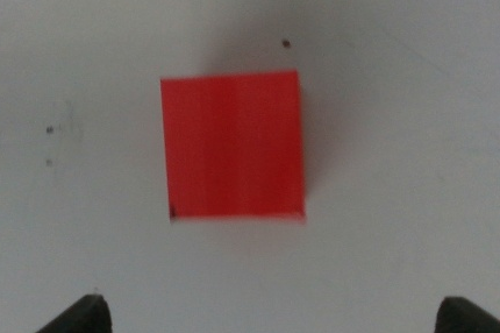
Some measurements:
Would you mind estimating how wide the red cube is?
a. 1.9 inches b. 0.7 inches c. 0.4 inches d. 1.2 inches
a

